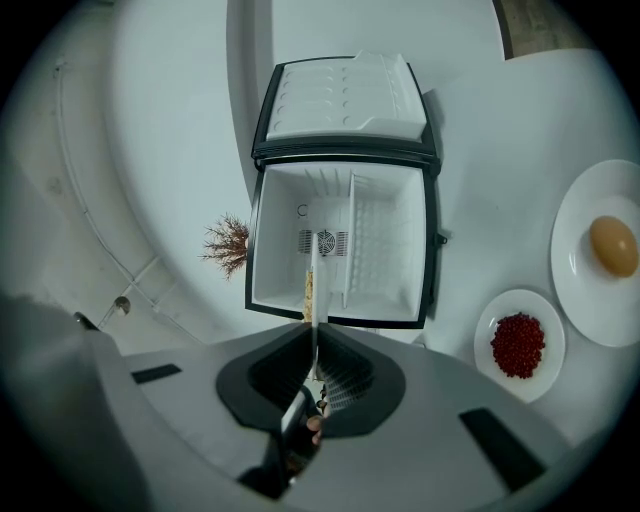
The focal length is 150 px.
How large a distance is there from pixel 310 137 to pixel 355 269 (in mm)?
437

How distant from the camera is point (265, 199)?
389 mm

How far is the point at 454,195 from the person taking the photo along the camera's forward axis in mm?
257

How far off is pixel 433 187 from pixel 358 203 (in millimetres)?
269

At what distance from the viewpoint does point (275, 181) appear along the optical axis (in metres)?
0.422

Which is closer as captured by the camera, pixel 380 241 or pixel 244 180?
pixel 380 241

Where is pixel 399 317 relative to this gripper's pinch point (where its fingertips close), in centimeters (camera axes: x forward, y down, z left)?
(20.9, 10.4, -19.8)

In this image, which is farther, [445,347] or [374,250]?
[374,250]

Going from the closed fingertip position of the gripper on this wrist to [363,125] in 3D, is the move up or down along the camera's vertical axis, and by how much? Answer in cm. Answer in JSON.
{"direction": "up", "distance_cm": 32.8}

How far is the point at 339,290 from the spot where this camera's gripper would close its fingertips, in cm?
45.1

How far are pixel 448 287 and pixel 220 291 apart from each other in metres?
1.845

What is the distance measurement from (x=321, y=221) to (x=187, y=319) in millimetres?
2665

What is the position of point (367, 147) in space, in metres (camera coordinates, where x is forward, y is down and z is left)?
(0.298, -0.238, -0.112)

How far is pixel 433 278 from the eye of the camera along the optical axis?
336 millimetres

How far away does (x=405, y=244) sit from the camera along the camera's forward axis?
1.312ft

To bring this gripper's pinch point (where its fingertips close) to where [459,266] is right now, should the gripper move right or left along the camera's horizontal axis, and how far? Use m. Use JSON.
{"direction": "right", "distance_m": 0.298}

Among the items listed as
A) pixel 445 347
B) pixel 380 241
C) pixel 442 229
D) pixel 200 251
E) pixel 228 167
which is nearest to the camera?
pixel 445 347

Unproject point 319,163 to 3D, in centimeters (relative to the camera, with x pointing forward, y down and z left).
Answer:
(35.8, -22.6, -0.2)

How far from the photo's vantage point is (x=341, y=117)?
0.297 metres

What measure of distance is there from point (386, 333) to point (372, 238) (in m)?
0.467

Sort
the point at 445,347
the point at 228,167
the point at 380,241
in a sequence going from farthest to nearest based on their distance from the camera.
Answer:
the point at 228,167
the point at 380,241
the point at 445,347

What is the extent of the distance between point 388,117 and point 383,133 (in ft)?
0.139

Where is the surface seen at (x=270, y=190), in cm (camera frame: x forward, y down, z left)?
(40.6, -17.4, 13.9)

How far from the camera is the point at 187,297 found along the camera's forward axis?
74.28 inches

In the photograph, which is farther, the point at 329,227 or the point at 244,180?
the point at 244,180

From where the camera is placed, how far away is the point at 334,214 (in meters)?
0.554

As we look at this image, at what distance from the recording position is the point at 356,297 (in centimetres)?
46.6
